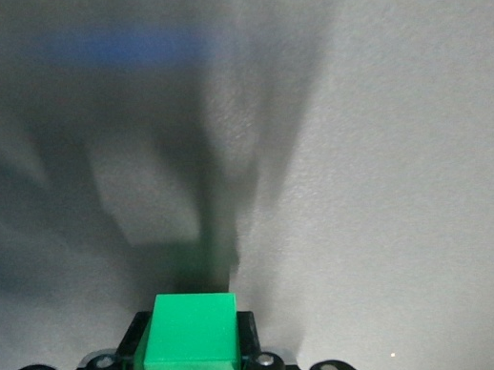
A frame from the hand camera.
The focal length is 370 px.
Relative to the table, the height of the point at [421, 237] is 0.000 metres.
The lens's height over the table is 0.110 metres.
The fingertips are 0.021 metres off the table.
